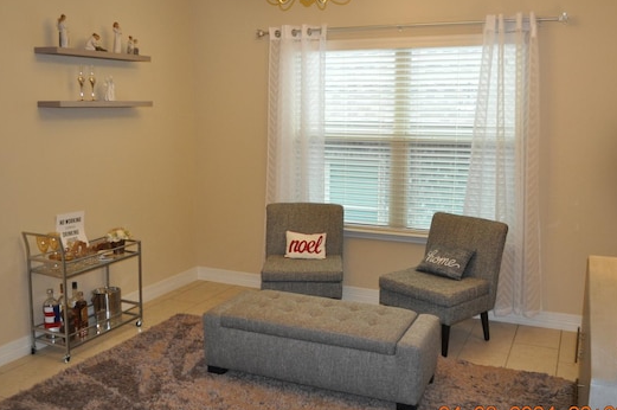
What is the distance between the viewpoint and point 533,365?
365 centimetres

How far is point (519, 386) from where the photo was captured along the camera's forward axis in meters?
3.32

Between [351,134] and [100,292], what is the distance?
226cm

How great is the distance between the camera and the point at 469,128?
4374 millimetres

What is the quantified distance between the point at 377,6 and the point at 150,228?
2562mm

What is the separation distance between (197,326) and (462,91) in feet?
8.54

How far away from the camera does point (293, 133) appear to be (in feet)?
15.9

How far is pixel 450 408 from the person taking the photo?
10.1ft

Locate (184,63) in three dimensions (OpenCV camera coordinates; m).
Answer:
(-1.10, -1.25, 5.21)

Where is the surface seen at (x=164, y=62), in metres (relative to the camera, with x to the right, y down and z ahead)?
(-1.21, -1.20, 4.96)

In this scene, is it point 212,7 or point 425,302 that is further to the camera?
point 212,7

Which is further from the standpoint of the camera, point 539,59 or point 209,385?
point 539,59

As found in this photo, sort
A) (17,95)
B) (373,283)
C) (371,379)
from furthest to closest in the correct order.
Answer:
1. (373,283)
2. (17,95)
3. (371,379)

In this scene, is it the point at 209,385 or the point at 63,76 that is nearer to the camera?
the point at 209,385

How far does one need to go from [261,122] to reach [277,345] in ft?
7.82

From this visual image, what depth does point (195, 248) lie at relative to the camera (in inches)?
219

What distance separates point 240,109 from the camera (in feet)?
16.9

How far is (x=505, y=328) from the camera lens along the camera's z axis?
4301mm

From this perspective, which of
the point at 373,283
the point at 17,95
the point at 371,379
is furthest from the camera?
the point at 373,283

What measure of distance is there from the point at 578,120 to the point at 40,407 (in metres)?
3.79

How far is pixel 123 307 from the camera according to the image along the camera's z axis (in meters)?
4.66

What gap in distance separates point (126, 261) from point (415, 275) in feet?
7.41

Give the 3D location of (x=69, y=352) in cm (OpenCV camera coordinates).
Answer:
(-150, 93, 373)
